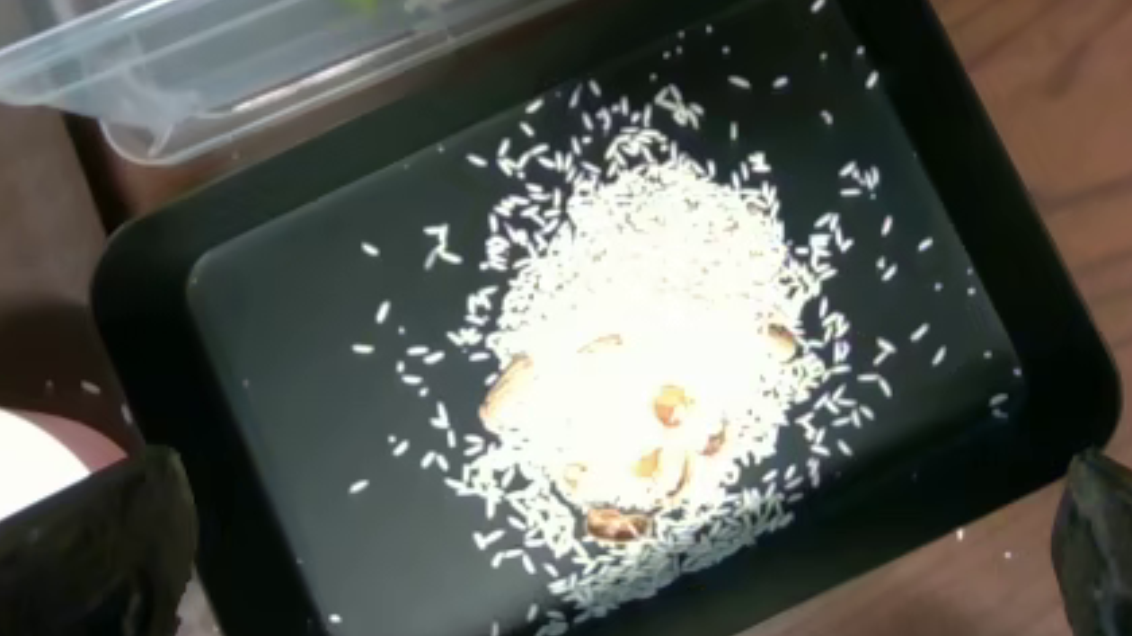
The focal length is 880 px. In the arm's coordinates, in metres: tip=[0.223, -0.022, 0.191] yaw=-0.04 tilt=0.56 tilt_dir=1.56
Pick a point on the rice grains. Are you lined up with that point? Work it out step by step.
Rice grains: pixel (634, 362)
Going straight down, the gripper lands at: (625, 390)
Error right in the picture ~ 0.004 m
Error up in the picture ~ 0.009 m
Picture right, in the arm's axes = (cos(yaw), sin(yaw)) = (cos(-0.04), sin(-0.04)) = (0.999, -0.040)
Picture up, in the arm's axes = (-sin(yaw), cos(yaw)) = (0.040, 0.999)
Move = error right * picture right + error up * picture up = 0.004 * (0.999, -0.040) + 0.009 * (0.040, 0.999) = (0.004, 0.009) m
Target = tip + move = (0.223, -0.022) + (0.004, 0.009) = (0.227, -0.013) m
Distance to move = sqrt(0.004**2 + 0.009**2) = 0.010 m
Lined up (within 0.02 m)? 0.010 < 0.02, so yes
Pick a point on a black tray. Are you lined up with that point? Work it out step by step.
Black tray: pixel (1025, 305)
Going straight down, the gripper lands at: (625, 390)
Error right in the picture ~ 0.129 m
Error up in the picture ~ 0.028 m
Picture right, in the arm's axes = (cos(yaw), sin(yaw)) = (cos(-0.04), sin(-0.04)) = (0.999, -0.040)
Picture up, in the arm's axes = (-sin(yaw), cos(yaw)) = (0.040, 0.999)
Move = error right * picture right + error up * picture up = 0.129 * (0.999, -0.040) + 0.028 * (0.040, 0.999) = (0.130, 0.023) m
Target = tip + move = (0.223, -0.022) + (0.130, 0.023) = (0.353, 0.001) m
Distance to move = sqrt(0.130**2 + 0.023**2) = 0.132 m
Lined up (within 0.02 m)? 0.132 >= 0.02, so no
